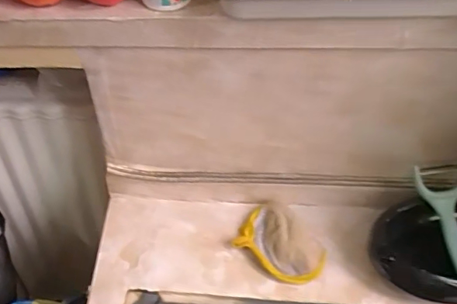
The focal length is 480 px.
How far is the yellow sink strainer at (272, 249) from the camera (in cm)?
58.4
